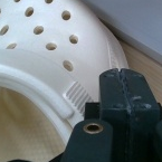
Query: depth from camera for the point at (48, 101)
No need to be exact.
Result: It's about 0.09 m away.
Query: depth from camera for the point at (152, 78)
No need to be exact.
Result: It's about 0.19 m away.
Query: depth from camera for the point at (108, 27)
No need to be exact.
Result: It's about 0.23 m away.
Query: depth from camera for the point at (57, 21)
No need to be exact.
Result: It's about 0.16 m away.
